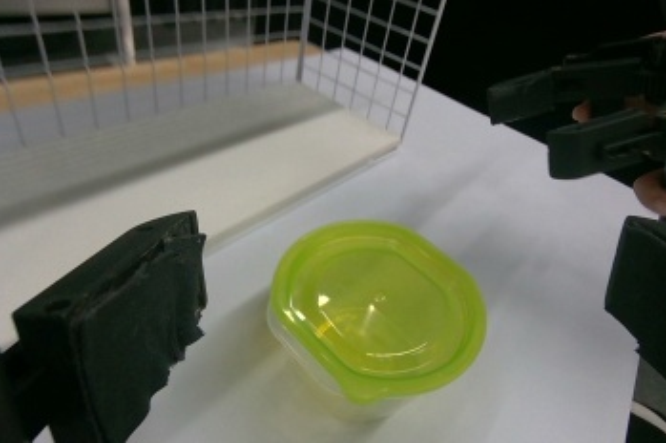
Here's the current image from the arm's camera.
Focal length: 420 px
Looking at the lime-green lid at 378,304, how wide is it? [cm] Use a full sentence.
Edge to edge, the lime-green lid at 378,304 spans 10.0cm.
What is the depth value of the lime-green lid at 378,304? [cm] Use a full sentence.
From the viewpoint of this photo, the lime-green lid at 378,304 is 21.3cm away.
